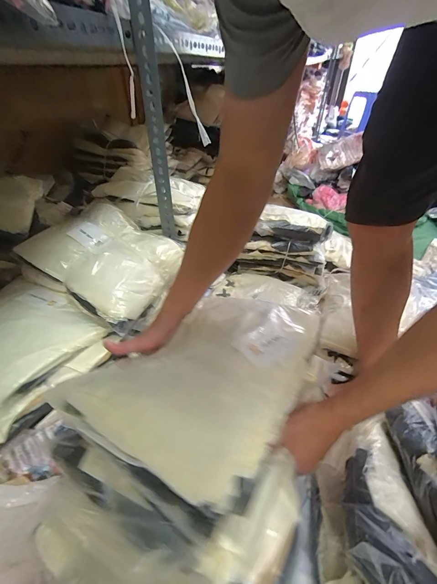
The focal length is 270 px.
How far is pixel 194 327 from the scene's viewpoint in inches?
17.67

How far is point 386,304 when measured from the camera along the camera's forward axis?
1.789 feet

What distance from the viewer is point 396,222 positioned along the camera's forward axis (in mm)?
459

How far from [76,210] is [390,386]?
120.5 cm

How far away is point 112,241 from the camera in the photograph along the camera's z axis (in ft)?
2.051

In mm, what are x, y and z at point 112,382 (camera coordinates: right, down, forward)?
(-123, 105, 317)

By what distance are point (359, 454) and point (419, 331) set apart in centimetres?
22.1

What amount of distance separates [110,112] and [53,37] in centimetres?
114.1

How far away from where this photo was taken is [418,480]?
0.357 metres

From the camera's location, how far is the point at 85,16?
15.10 inches

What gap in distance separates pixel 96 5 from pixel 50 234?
420 millimetres

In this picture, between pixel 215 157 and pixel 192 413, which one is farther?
pixel 215 157

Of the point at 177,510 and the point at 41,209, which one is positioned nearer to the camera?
the point at 177,510

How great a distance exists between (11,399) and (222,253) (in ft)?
1.345

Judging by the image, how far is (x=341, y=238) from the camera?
4.180ft

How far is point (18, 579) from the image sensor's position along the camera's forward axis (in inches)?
13.34

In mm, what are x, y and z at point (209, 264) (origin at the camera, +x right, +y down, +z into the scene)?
(-14, -41, 413)

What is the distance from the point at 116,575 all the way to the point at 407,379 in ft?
1.195

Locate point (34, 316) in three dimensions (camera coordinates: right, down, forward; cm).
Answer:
(-36.4, 4.9, 54.0)

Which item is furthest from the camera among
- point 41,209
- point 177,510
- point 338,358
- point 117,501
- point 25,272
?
point 41,209

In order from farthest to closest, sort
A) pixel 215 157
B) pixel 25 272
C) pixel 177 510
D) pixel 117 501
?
pixel 215 157 > pixel 25 272 > pixel 117 501 > pixel 177 510

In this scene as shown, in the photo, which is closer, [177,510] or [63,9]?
[177,510]

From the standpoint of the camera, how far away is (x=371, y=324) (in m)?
0.565
